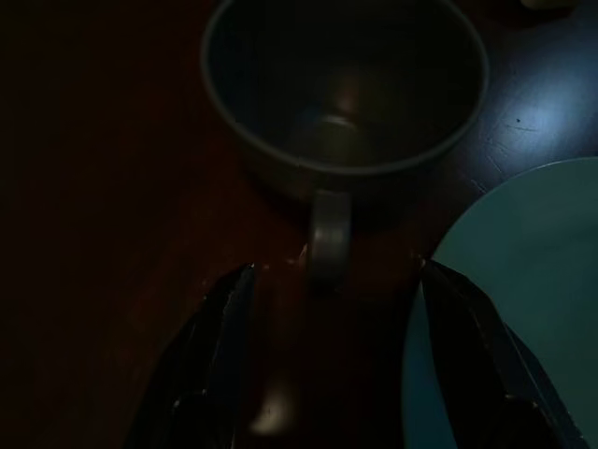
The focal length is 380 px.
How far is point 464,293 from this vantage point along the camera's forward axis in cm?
8.7

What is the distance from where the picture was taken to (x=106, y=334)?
0.140 metres

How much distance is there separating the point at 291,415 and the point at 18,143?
16.4 cm

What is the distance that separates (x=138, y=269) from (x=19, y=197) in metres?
0.062

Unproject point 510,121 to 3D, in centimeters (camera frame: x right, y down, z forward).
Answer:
(10.5, -5.1, 19.4)

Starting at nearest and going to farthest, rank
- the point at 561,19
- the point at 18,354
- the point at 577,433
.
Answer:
the point at 577,433 < the point at 18,354 < the point at 561,19

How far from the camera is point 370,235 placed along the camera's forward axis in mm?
162

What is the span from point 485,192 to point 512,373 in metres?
0.123

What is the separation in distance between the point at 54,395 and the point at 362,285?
0.115 metres

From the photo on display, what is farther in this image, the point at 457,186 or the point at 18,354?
the point at 457,186

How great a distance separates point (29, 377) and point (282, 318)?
3.53 inches

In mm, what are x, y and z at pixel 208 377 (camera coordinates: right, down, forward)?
(-17, 27, 67)

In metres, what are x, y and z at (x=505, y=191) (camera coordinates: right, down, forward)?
(0.083, -0.013, 0.158)

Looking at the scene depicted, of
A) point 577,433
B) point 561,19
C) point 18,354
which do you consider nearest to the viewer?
point 577,433

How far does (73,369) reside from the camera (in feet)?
0.440

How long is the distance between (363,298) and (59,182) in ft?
0.449

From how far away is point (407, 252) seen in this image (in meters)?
0.160

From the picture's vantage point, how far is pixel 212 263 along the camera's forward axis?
0.153 m

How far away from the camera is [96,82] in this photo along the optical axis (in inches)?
7.34

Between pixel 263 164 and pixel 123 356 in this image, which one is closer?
pixel 263 164

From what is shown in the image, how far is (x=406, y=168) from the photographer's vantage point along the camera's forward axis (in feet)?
0.342

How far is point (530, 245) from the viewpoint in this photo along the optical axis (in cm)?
15.8

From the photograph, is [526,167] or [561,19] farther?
[561,19]
